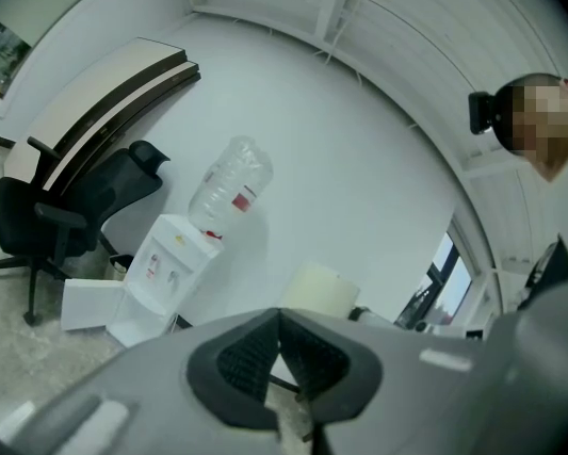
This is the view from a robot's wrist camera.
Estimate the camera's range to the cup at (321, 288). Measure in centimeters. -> 16.5cm.
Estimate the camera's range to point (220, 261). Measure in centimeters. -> 102.2cm.
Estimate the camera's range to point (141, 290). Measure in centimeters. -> 55.0cm.
